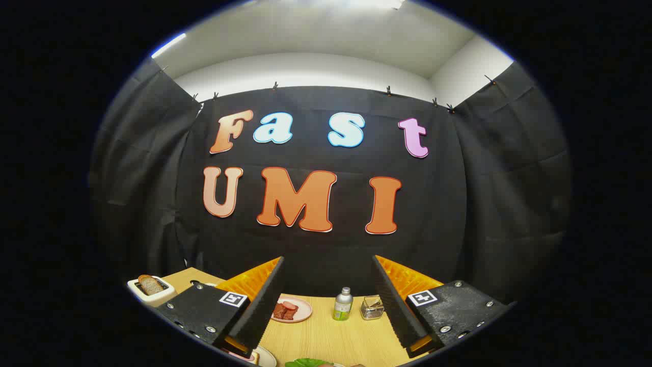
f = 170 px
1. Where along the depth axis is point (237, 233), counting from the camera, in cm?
76.8
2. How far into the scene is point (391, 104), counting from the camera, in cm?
92.0
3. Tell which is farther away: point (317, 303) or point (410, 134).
point (410, 134)
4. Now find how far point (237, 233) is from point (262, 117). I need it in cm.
81.4
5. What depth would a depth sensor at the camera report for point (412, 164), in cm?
80.6
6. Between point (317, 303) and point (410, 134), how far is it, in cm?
110.8
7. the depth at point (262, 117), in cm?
91.5
